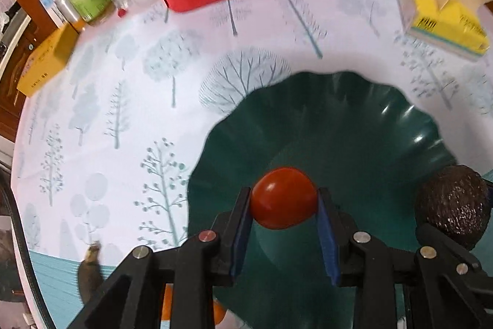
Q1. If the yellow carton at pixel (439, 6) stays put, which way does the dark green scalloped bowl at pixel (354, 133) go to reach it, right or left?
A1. Right

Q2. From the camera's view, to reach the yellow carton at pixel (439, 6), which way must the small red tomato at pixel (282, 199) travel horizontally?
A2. Right

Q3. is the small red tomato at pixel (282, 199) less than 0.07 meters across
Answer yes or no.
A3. Yes

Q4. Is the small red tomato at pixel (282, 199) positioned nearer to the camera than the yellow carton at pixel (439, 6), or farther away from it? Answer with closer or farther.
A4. Closer

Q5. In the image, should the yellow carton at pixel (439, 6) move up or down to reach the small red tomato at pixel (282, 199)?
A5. Down

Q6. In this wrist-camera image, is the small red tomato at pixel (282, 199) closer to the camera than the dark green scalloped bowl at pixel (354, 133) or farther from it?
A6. Closer

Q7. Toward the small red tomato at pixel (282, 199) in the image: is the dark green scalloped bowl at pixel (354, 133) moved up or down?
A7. Down

